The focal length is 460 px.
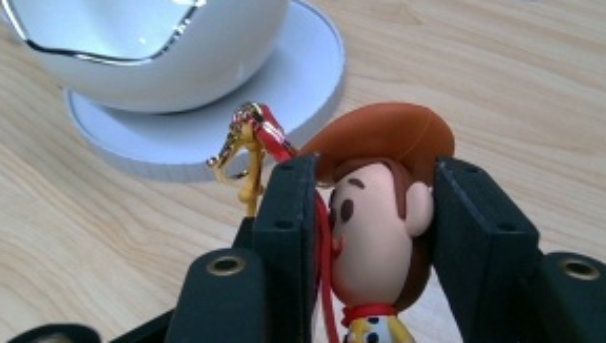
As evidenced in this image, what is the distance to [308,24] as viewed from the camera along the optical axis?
306 millimetres

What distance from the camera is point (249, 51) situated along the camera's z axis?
22.6 centimetres

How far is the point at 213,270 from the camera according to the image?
70mm

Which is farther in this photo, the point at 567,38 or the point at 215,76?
the point at 567,38

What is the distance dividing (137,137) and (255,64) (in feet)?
0.246

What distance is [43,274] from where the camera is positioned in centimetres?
22.0

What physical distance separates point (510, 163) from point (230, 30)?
158 millimetres

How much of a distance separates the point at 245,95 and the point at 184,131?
0.132 feet

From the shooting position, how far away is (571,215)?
0.215 meters

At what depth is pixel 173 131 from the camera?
253 millimetres

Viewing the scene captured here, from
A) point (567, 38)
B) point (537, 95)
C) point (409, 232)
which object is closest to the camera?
point (409, 232)

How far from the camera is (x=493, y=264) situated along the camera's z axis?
0.232 feet

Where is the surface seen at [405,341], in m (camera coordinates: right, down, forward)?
(0.019, 0.032, 0.083)

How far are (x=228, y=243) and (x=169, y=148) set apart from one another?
0.202 feet

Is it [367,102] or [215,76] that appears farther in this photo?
[367,102]

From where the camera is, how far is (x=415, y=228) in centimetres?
9.2

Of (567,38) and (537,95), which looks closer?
(537,95)

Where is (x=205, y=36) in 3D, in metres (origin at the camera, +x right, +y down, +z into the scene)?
(-0.042, -0.058, 0.201)

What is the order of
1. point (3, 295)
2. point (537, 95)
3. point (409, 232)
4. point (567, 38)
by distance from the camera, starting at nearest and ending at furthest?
point (409, 232)
point (3, 295)
point (537, 95)
point (567, 38)

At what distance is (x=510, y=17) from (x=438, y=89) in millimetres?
98

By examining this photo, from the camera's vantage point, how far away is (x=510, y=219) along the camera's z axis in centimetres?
7.3

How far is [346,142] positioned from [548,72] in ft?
0.785

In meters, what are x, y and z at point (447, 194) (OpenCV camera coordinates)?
(0.029, 0.005, 0.088)
